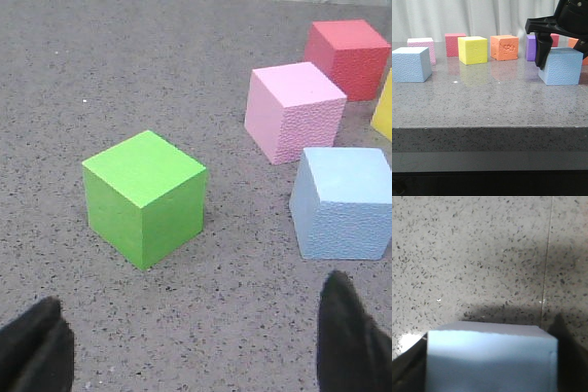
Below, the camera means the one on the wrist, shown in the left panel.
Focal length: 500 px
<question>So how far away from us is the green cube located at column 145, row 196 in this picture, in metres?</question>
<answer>0.316 metres, roughly.</answer>
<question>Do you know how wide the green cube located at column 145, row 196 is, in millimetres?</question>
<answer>Best guess: 92 millimetres.</answer>
